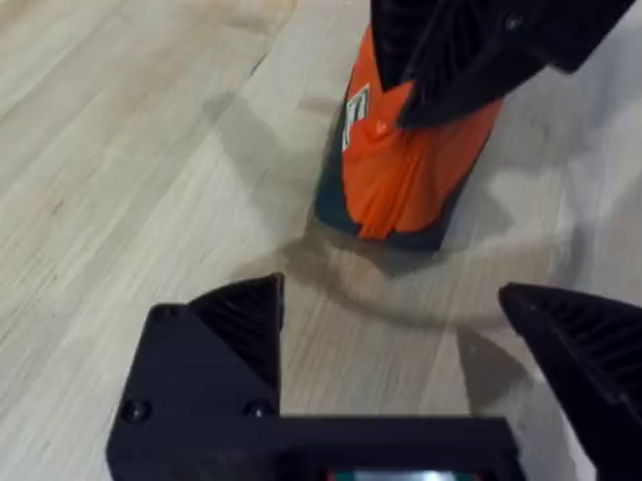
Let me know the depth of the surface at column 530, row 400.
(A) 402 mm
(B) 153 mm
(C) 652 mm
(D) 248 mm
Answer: D
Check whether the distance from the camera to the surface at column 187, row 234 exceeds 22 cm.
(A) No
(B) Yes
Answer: B
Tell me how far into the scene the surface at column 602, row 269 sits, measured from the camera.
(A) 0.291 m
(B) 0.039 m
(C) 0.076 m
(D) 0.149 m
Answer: A
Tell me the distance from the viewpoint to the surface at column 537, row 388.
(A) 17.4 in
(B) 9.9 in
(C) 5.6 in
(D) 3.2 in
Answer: B
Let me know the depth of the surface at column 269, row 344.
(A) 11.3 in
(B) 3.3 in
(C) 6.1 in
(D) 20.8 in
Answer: C
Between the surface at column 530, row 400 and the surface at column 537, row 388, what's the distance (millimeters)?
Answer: 8 mm
